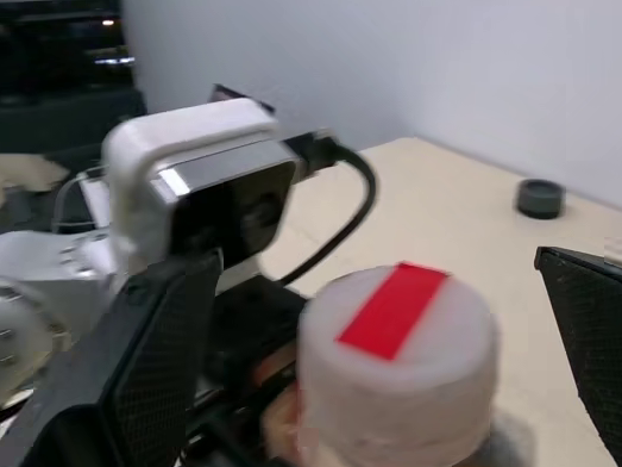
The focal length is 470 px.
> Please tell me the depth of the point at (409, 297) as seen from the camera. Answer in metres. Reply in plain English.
The range from the camera to the point at (409, 297) is 0.099 metres.
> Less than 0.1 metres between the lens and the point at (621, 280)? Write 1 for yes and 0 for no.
1
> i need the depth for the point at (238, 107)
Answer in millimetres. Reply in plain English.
Relative to the camera, the point at (238, 107) sits at a depth of 144 millimetres.
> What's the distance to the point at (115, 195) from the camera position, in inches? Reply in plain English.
The z-distance from the camera to the point at (115, 195) is 5.3 inches.
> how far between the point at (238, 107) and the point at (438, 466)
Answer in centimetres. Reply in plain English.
The straight-line distance between the point at (238, 107) and the point at (438, 466) is 10.9 centimetres.
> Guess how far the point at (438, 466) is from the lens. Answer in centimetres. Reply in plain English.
Measured from the camera, the point at (438, 466) is 8.9 centimetres away.
